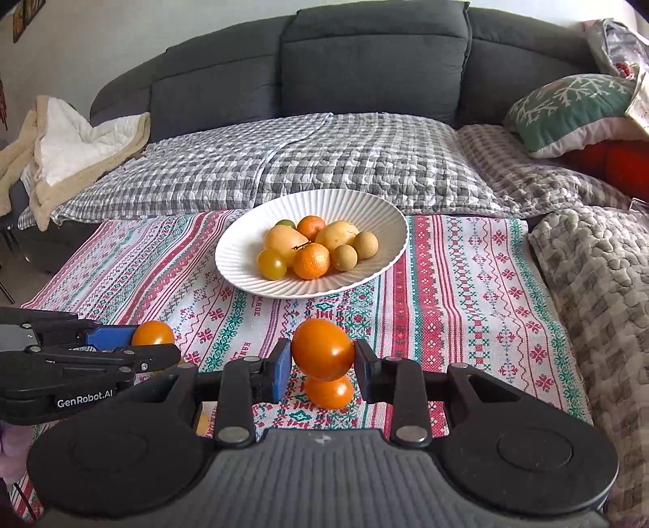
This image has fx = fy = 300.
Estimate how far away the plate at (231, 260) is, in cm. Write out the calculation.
Real span ≈ 20.2 cm
Edge pixels: (215, 262), (406, 226)
Apparent span = sqrt((406 - 215)^2 + (262 - 226)^2) = 194 px
Depth = focal length * real span / apparent span = 300 * 20.2 / 194 = 31.2 cm
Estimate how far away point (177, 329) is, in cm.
27.5
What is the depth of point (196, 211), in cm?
47.2
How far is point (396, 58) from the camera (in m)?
0.654
